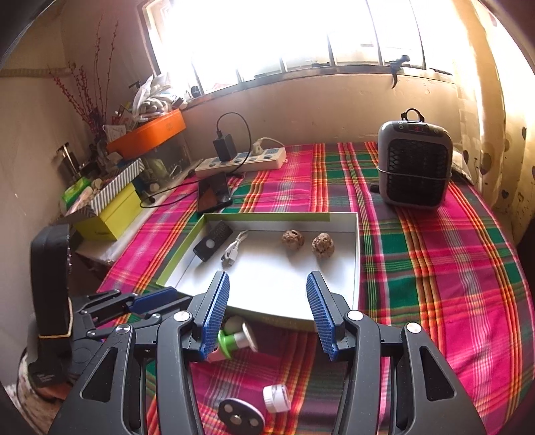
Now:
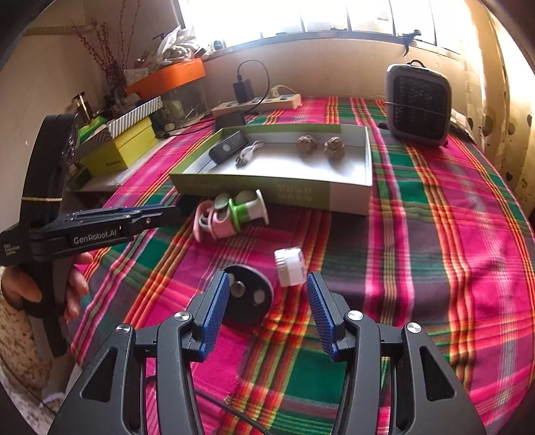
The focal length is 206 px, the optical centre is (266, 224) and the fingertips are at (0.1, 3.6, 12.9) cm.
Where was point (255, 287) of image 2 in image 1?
[249, 417]
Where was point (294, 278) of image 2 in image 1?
[280, 408]
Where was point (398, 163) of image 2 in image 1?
[390, 249]
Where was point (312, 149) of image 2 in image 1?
[299, 246]
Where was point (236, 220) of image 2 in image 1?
[226, 350]
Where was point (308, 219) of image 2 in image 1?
[294, 343]
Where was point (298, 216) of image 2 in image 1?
[285, 339]
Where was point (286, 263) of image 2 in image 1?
[272, 402]
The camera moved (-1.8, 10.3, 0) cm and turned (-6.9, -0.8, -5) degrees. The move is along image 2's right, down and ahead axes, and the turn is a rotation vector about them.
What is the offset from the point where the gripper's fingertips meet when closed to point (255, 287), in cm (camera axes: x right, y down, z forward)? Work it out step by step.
In image 1: (249, 417)
Lens distortion: too large to triangulate
Depth by eye ~ 13.5 cm
Right of the camera ~ -0.7 cm
Down from the camera ~ 4.3 cm
Offset = (right, down, depth) - fingertips = (-0.7, 4.3, 13.5) - (0.1, 3.6, 12.9) = (-0.8, 0.7, 0.6) cm
Between the fingers? yes
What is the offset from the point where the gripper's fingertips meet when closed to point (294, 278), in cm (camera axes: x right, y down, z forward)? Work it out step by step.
In image 1: (280, 408)
Lens distortion: too large to triangulate
Depth by eye ~ 13.7 cm
Right of the camera ~ 2.0 cm
Down from the camera ~ 3.7 cm
Offset = (right, down, depth) - fingertips = (2.0, 3.7, 13.7) - (0.1, 3.6, 12.9) = (1.9, 0.1, 0.8) cm
Between the fingers? maybe
